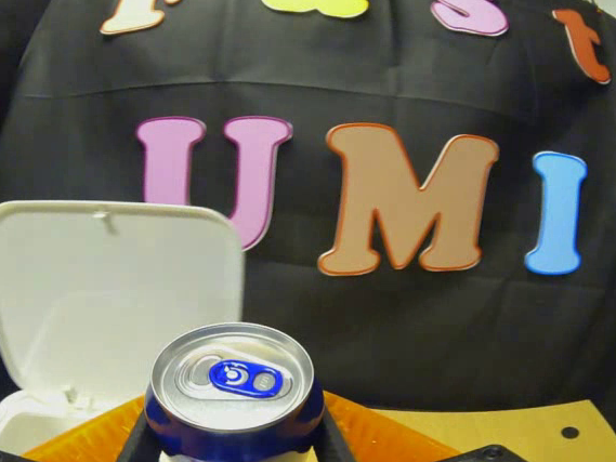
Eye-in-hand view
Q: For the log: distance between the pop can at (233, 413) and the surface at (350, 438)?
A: roughly 4.3 cm
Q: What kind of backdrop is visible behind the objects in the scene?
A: The backdrop is a dark, black sheet decorated with large colourful letters.
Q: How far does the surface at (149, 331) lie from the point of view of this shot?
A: 22.8 cm or so.
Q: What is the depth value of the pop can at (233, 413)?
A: Approximately 9.4 cm.
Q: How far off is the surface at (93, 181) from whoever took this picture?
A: 64.3 cm or so.
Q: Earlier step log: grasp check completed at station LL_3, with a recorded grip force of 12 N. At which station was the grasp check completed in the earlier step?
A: The grasp check was completed at station LL_3.
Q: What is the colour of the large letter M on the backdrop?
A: The large letter M is brown with an orange-brown edge.
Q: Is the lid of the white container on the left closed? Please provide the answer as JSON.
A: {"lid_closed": false, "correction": "The lid of the white container on the left is open."}
